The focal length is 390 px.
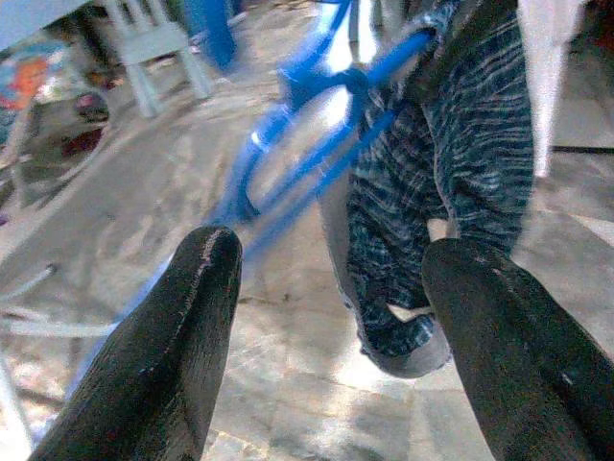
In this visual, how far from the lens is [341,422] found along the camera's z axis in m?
0.77

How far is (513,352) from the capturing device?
6.5 cm

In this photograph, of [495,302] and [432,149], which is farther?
[432,149]

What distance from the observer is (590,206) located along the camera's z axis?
3.444ft

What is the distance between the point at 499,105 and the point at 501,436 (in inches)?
8.15

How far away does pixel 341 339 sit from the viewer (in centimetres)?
88.4

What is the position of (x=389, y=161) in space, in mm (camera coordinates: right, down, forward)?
(55, -48, 273)

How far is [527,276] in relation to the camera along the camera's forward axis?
7.4 cm

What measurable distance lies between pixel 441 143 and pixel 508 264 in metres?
0.18

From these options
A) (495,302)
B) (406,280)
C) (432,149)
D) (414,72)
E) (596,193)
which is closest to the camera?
(495,302)

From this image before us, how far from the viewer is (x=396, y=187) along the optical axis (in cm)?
28.5

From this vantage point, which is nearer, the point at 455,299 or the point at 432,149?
the point at 455,299

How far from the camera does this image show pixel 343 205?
29.7 centimetres

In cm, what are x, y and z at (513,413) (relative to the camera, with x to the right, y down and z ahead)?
(3.5, 3.1, 6.6)

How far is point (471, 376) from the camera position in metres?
0.08

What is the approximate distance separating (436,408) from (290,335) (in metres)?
0.34

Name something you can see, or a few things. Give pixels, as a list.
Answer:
- hanger [308, 143]

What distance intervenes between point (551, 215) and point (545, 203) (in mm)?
50
